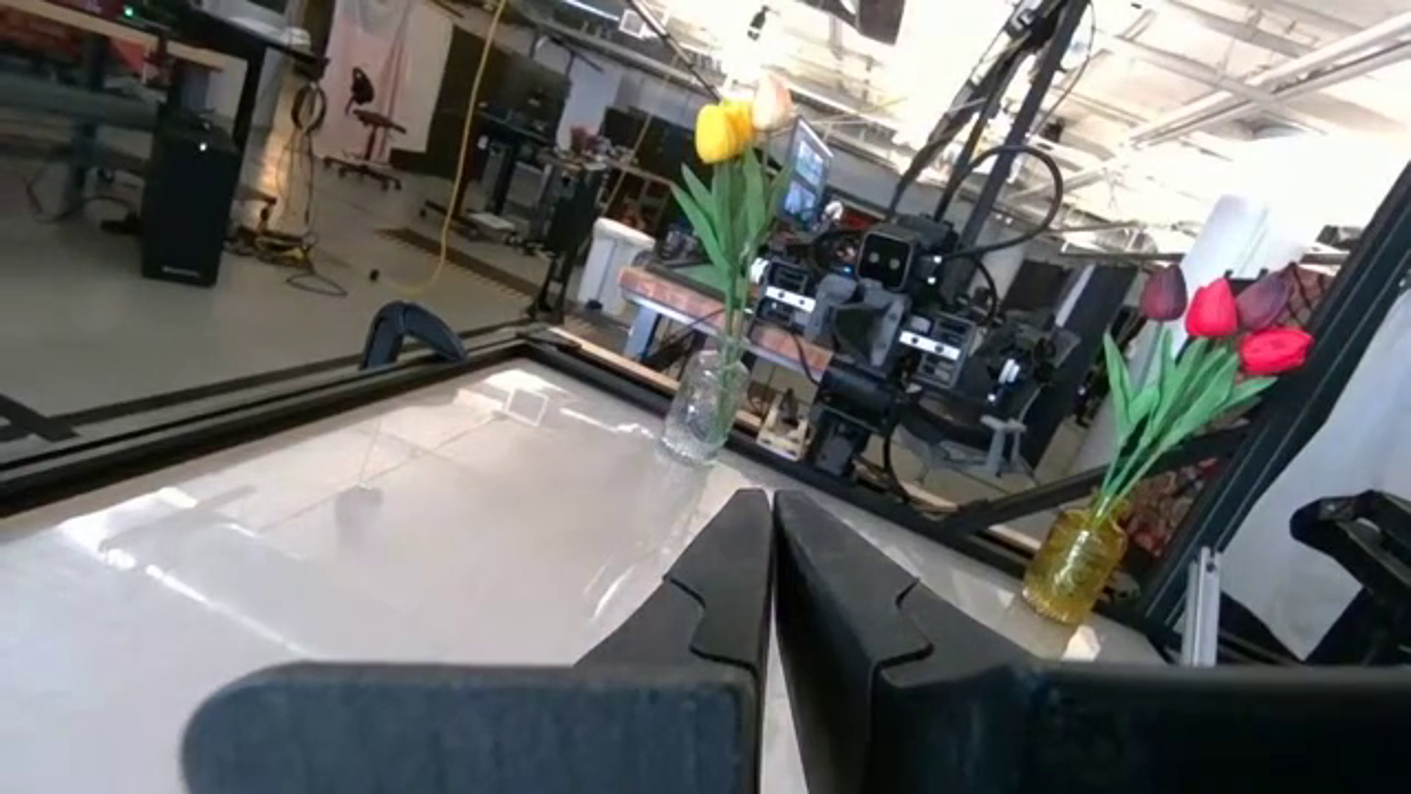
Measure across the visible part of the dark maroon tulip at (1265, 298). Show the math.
Real span ≈ 5.3 cm
Edges: (1240, 325), (1286, 278)
Span in pixels = √((1286 - 1240)² + (325 - 278)²) = 66 px
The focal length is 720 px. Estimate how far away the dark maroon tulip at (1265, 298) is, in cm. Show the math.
Distance from the camera = focal length × real span / span in pixels = 720 × 5.3 / 66 = 57.8 cm
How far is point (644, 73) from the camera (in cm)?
511.0
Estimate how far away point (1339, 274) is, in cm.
65.5
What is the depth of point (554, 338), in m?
0.87
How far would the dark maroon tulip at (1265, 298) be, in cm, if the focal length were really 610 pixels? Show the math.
Distance from the camera = focal length × real span / span in pixels = 610 × 5.3 / 66 = 49.0 cm
